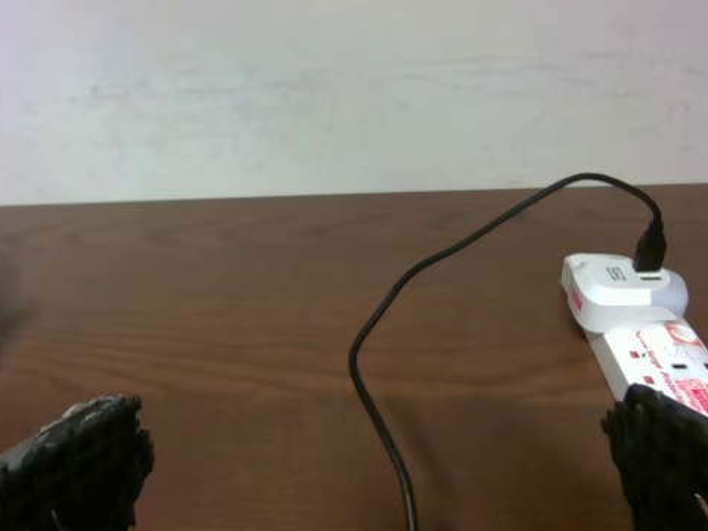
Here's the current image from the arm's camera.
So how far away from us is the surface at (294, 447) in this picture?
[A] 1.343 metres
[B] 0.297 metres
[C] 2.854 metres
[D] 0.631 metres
B
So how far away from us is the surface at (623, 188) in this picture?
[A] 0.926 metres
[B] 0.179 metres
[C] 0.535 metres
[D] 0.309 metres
C
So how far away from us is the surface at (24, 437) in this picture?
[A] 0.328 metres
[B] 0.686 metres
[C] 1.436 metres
A
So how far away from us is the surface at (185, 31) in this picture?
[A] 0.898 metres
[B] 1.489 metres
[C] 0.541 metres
C
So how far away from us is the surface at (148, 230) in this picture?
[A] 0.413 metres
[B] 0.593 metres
B
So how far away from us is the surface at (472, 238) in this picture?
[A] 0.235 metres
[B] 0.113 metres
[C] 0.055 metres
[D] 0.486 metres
D
